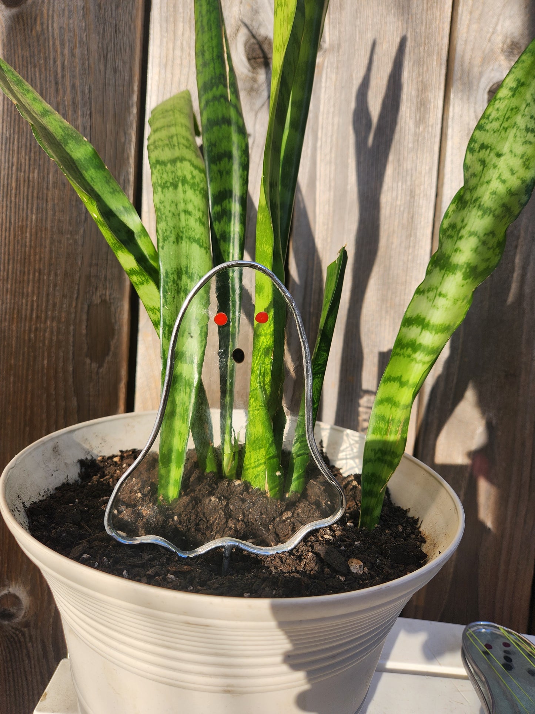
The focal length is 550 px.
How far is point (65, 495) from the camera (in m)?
0.287
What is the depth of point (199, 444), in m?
0.265
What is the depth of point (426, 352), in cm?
25.0
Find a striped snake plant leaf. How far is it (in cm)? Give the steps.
Position in the image: (179, 271)
Opposite edges: (176, 496), (179, 93)
Apparent span = √((179 − 176)² + (496 − 93)²) = 403 px
Physical span ≈ 18.3 cm
Distance from the camera = focal length × physical span / apparent span = 550 × 18.3 / 403 = 25.0 cm
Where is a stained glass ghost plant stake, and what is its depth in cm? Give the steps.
Position in the image: (250, 385)
Opposite edges: (214, 547), (261, 265)
Apparent span = √((261 − 214)² + (547 − 265)²) = 286 px
Physical span ≈ 13.0 cm
Distance from the camera = focal length × physical span / apparent span = 550 × 13.0 / 286 = 25.0 cm
